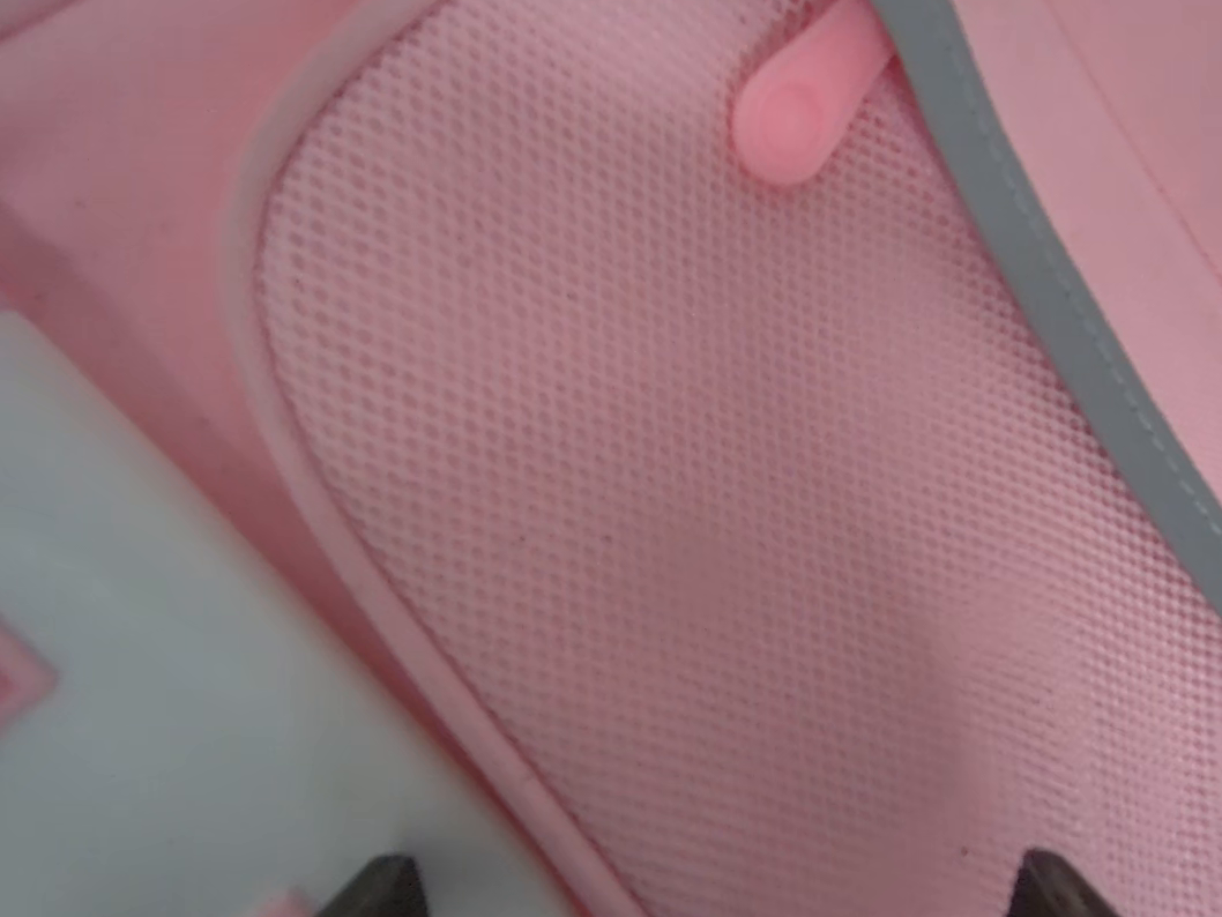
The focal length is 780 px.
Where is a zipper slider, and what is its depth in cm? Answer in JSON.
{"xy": [802, 95], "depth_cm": 10.5}
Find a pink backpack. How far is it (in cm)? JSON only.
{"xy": [709, 350], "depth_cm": 10.6}
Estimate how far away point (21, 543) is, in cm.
8.5
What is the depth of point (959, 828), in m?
0.110
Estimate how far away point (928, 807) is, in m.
0.109
